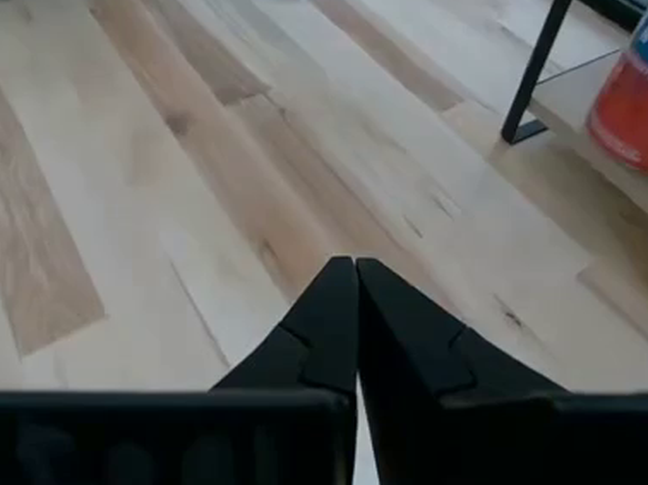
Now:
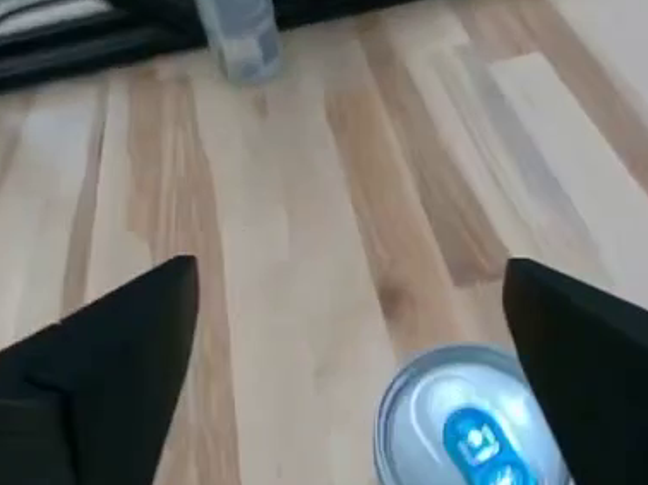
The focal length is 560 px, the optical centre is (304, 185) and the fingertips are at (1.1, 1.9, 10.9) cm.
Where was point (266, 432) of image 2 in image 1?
[96, 227]
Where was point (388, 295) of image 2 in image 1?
[174, 121]
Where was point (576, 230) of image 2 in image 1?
[304, 61]
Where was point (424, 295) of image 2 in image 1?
[202, 115]
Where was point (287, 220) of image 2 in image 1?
[74, 89]
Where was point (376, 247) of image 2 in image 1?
[157, 93]
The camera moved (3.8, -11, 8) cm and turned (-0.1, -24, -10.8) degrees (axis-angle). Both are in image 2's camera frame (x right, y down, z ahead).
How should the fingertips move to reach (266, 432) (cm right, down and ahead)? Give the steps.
Match in image 1: (96, 227)
Lens distortion: small
With the camera's turn undone = (96, 227) rotated by (0.1, 24, 10.8) degrees = (334, 208)
Disparity in y = 208 - 432 = -224 px
Pixels from centre = 208 - 185 = 23 px
Depth = (focal length · move down - pixels from centre · move ahead) / disparity = (560 · (-11) - 23 · 8) / (-224) = (-6160 - 184) / (-224) = -6344 / (-224) = 28.3 cm
Right of the camera = (x - centre x) · depth / focal length = (266 - 304) · 28.3 / 560 = -1.9 cm
Down from the camera = (y - centre y) · depth / focal length = (432 - 185) · 28.3 / 560 = 12.5 cm
Offset = (right, down, depth) - fingertips = (-1.9, 12.5, 28.3) - (1.1, 1.9, 10.9) = (-3.0, 10.6, 17.4) cm
Would the fingertips close on that exact spot? no
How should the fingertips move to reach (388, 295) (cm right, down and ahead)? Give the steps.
Match in image 1: (174, 121)
Lens distortion: small
With the camera's turn undone = (174, 121) rotated by (0.1, 24, 10.8) degrees = (425, 119)
Disparity in y = 119 - 295 = -176 px
Pixels from centre = 119 - 185 = -66 px
Depth = (focal length · move down - pixels from centre · move ahead) / disparity = (560 · (-11) - (-66) · 8) / (-176) = (-6160 - (-528)) / (-176) = -5632 / (-176) = 32.0 cm
Right of the camera = (x - centre x) · depth / focal length = (388 - 304) · 32.0 / 560 = 4.8 cm
Down from the camera = (y - centre y) · depth / focal length = (295 - 185) · 32.0 / 560 = 6.3 cm
Offset = (right, down, depth) - fingertips = (4.8, 6.3, 32.0) - (1.1, 1.9, 10.9) = (3.7, 4.4, 21.1) cm
Would the fingertips close on that exact spot? no
